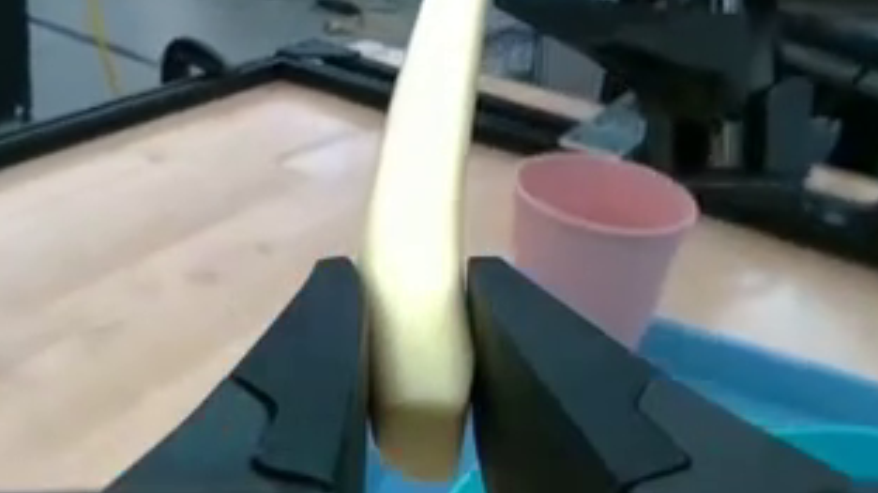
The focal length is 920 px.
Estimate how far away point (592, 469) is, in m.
0.06
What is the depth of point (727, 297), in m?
0.56
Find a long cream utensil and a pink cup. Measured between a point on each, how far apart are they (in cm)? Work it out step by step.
Long cream utensil: pixel (426, 150), depth ≈ 11.0 cm
Pink cup: pixel (603, 235), depth ≈ 37.5 cm
Difference across the image ≈ 11.1 cm
Depth difference = 37.5 - 11.0 = 26.5 cm
Distance = √(difference across the image² + depth difference²) = √(11.1² + 26.5²) = 28.7 cm
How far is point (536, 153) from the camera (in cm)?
74.1
